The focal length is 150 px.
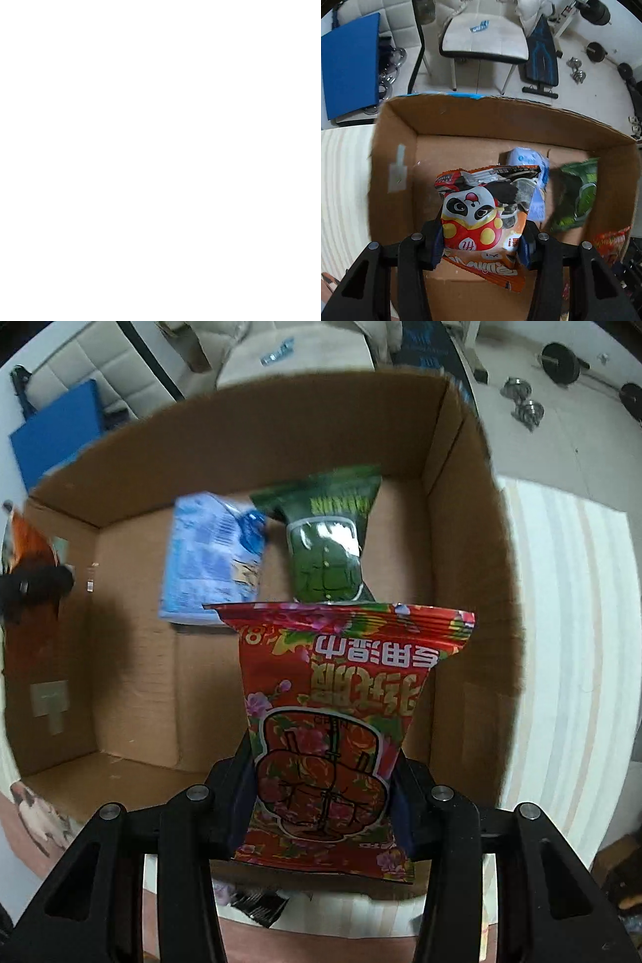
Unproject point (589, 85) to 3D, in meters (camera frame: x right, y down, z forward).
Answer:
(1.092, -0.763, 1.100)

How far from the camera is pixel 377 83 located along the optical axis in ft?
1.43

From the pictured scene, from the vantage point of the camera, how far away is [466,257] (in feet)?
0.26

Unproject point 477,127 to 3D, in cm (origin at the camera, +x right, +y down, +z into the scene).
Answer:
(-0.4, -3.8, 17.3)

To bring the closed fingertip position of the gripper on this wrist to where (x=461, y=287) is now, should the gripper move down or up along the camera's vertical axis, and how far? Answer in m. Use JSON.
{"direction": "down", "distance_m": 0.160}

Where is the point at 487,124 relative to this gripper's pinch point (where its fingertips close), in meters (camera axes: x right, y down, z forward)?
(0.010, -0.079, 0.031)

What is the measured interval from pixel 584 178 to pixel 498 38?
2.431ft

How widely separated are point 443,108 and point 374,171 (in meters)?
0.08

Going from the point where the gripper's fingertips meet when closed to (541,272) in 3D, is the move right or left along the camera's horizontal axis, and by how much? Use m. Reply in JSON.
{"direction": "right", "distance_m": 0.029}

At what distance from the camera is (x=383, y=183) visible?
115 millimetres

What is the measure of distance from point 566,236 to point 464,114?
264mm

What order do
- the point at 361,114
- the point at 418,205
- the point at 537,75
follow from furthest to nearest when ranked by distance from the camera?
the point at 537,75
the point at 361,114
the point at 418,205

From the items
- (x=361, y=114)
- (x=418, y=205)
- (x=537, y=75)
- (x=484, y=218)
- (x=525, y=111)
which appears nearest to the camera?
(x=484, y=218)

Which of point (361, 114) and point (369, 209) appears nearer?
point (369, 209)

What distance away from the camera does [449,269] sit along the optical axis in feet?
0.64

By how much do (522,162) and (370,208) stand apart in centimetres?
16.4

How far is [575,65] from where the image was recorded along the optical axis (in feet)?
3.32

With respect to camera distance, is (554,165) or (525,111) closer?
(525,111)

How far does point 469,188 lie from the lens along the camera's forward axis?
0.10 m

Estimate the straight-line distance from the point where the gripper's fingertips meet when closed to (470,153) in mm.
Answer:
100

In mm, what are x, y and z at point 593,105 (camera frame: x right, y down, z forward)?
(1054, -531, 1082)

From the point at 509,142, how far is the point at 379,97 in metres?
0.56

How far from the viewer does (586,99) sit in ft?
3.52

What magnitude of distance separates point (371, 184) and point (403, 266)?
0.08 m

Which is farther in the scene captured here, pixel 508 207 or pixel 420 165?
pixel 420 165

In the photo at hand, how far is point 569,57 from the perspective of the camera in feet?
3.57

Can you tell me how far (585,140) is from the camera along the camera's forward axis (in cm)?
17.7
